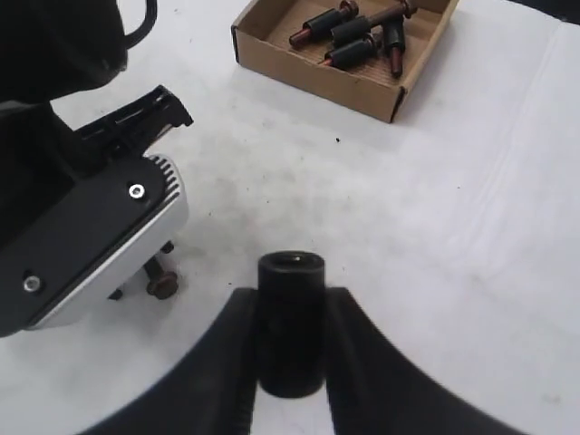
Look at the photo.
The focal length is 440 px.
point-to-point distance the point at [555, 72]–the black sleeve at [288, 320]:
40 centimetres
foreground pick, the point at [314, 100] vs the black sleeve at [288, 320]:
The black sleeve at [288, 320]
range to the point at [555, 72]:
40 centimetres
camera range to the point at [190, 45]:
41 centimetres
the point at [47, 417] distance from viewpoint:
26 centimetres
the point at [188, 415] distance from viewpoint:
6 centimetres
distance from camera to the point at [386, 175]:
35 centimetres
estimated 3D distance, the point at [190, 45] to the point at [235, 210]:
18 centimetres
